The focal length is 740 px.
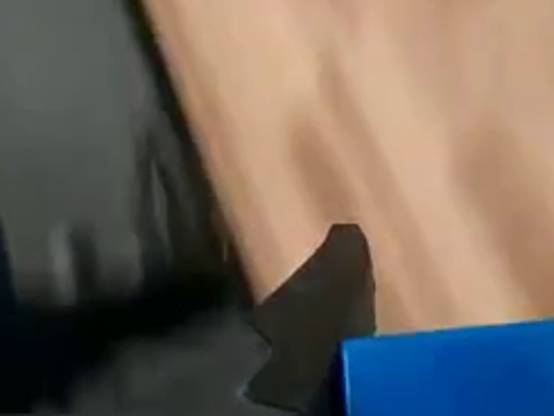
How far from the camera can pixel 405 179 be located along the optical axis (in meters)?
0.407

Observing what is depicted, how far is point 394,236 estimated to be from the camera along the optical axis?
0.409 m

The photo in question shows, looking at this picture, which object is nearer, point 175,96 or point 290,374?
point 290,374

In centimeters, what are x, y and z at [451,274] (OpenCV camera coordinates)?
(9.2, 3.5, 38.4)

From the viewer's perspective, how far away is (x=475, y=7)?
0.387 metres

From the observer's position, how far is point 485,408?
0.067 meters

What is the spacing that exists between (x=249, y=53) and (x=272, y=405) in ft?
1.473

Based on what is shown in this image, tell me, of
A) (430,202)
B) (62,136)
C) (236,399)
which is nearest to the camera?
(236,399)

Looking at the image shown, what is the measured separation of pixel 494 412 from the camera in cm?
6.7

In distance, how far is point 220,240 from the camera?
18.78 inches

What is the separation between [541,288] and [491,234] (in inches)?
1.50

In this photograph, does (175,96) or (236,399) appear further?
(175,96)

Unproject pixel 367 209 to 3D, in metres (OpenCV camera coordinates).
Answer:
(0.053, 0.001, 0.422)

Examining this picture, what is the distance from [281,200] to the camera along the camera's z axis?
46.5cm

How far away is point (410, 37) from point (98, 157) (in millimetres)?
262

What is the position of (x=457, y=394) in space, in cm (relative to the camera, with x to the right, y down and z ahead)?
(1.7, 1.7, 6.8)

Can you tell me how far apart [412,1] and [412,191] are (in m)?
0.112

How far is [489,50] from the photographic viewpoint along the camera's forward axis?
14.94 inches

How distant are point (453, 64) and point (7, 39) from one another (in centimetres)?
43.6

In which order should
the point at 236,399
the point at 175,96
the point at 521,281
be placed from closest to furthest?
the point at 236,399 < the point at 521,281 < the point at 175,96

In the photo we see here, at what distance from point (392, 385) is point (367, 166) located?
0.361 meters

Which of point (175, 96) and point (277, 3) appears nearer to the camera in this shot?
point (277, 3)

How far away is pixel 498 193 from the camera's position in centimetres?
37.0
